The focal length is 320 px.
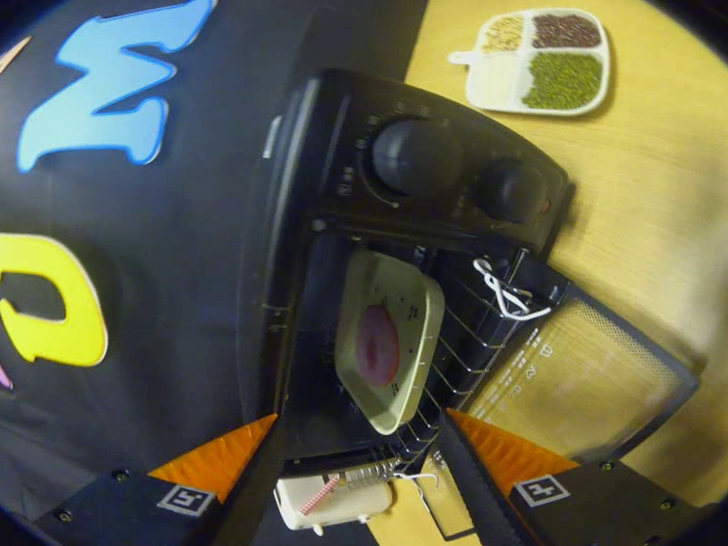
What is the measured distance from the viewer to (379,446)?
0.769 feet

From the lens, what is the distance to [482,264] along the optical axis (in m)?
0.193

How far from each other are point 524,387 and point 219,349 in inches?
17.39

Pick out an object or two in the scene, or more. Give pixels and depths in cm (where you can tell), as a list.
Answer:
- oven (352, 168): 12.1 cm
- plate (390, 340)
- white cord (505, 300)

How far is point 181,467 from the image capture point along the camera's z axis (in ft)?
0.249

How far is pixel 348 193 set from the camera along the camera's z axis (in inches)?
4.98

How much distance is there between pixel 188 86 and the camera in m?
0.260

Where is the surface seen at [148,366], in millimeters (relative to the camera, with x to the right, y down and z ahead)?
(-365, 173, 406)

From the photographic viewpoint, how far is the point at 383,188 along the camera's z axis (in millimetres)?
132

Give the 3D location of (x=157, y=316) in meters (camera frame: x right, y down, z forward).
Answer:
(-0.307, 0.069, 0.381)

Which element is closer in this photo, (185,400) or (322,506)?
(322,506)

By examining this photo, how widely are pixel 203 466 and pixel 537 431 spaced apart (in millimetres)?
233

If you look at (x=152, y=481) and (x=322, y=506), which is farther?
(x=322, y=506)

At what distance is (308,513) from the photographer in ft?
0.855

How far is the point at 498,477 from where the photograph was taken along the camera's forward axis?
0.240 feet

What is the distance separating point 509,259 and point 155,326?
468mm

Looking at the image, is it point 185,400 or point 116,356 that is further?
point 185,400

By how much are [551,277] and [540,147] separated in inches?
5.39
